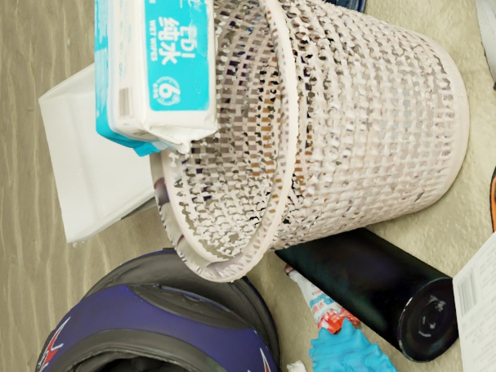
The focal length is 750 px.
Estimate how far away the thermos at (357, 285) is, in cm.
64.8
